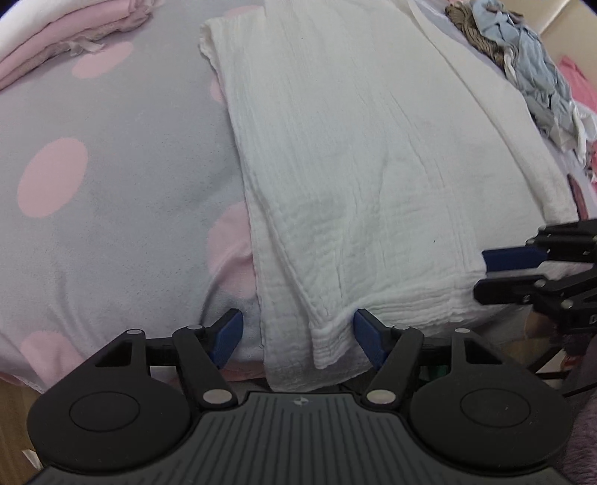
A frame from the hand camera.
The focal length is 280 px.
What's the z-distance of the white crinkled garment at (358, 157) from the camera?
19.3 cm

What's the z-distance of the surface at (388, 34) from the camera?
29.5 cm

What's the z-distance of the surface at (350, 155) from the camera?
19.2 cm

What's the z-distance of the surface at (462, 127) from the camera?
24.8 cm

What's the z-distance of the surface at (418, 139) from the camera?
21.7 cm

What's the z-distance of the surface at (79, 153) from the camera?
14.3 cm

